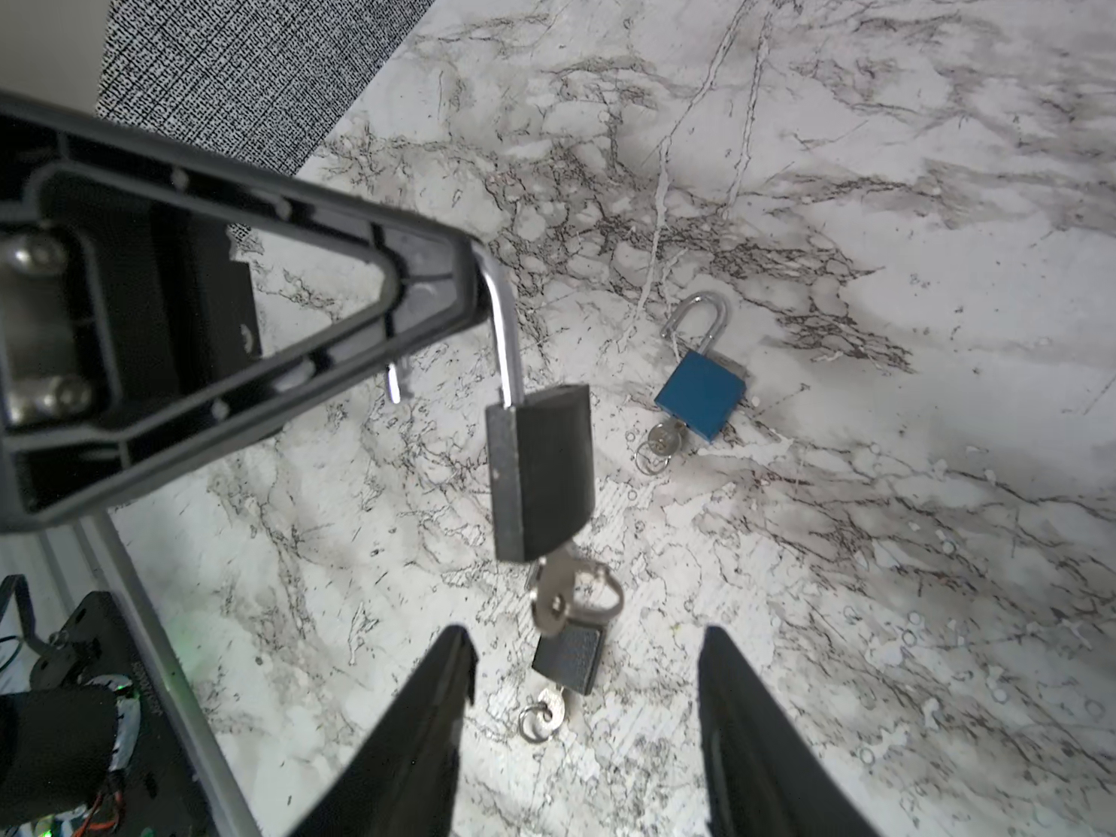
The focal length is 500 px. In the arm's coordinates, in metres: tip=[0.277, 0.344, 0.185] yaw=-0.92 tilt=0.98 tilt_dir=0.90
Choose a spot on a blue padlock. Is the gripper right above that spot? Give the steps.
Blue padlock: at (702, 395)
Going straight down, the gripper lands at: (703, 645)
Error right in the picture ~ 0.014 m
Error up in the picture ~ 0.111 m
Picture right, in the arm's axes = (cos(yaw), sin(yaw)) = (cos(-0.92), sin(-0.92)) = (0.606, -0.796)
Picture up, in the arm's axes = (-sin(yaw), cos(yaw)) = (0.796, 0.606)
Move = error right * picture right + error up * picture up = 0.014 * (0.606, -0.796) + 0.111 * (0.796, 0.606) = (0.097, 0.056) m
Goal = tip + move = (0.277, 0.344) + (0.097, 0.056) = (0.374, 0.400) m
Length of the move = sqrt(0.097**2 + 0.056**2) = 0.112 m
Lined up (within 0.02 m)? 0.112 >= 0.02, so no
